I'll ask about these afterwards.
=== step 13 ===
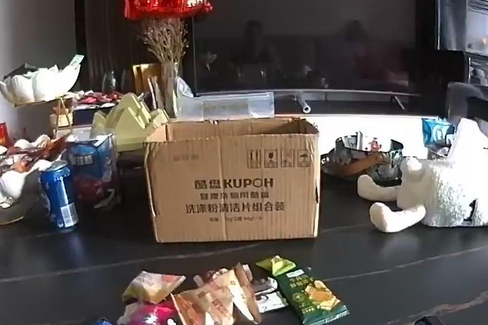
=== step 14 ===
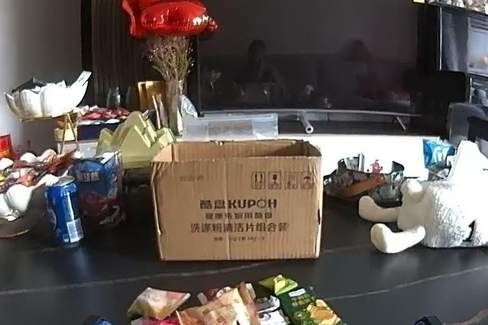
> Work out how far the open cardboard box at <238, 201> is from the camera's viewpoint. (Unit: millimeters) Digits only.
471
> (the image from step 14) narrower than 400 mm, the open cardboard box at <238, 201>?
Yep
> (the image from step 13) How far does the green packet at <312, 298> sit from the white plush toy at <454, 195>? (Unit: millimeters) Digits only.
295
